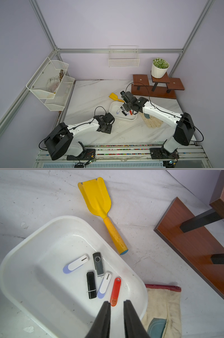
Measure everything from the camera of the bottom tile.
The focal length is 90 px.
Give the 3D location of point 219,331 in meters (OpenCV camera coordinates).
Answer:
(0.365, 0.246, 0.304)

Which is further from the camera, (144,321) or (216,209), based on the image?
(144,321)

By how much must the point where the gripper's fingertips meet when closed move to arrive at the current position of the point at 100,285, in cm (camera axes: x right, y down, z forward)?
(-3.5, 2.4, 14.3)

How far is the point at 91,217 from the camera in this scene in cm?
25.7

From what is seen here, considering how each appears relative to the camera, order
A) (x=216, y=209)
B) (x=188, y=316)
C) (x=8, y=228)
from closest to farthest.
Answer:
(x=216, y=209) < (x=8, y=228) < (x=188, y=316)

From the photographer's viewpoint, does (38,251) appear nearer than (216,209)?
No

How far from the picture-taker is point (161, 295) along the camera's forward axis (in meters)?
0.262

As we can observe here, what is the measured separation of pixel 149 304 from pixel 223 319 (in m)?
0.311

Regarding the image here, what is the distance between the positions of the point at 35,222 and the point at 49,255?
0.079 metres

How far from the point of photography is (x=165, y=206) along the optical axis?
316mm

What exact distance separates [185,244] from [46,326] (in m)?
0.395

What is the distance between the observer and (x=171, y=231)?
290 millimetres

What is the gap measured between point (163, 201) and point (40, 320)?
0.427 meters

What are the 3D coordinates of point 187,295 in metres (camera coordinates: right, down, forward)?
(0.245, 0.124, 0.294)

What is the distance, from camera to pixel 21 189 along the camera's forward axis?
229mm

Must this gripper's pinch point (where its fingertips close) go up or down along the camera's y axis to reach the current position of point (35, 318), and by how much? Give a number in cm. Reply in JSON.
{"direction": "down", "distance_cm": 4.2}

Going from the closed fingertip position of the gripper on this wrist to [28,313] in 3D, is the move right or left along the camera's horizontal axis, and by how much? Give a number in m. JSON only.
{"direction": "left", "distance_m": 0.130}

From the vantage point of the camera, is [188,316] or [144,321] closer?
[144,321]

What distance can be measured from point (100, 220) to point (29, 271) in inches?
7.70

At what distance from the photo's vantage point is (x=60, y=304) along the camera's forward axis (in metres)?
0.216

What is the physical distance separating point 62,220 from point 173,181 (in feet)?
1.340

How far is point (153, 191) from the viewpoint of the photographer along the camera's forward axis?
31.3cm

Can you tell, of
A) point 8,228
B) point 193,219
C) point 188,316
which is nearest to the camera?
point 8,228

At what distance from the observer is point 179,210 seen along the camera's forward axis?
1.005ft

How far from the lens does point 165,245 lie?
11.71 inches

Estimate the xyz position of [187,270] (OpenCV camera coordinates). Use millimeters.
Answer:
(255, 51, 305)

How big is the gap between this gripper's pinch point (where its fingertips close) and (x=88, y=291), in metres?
0.154
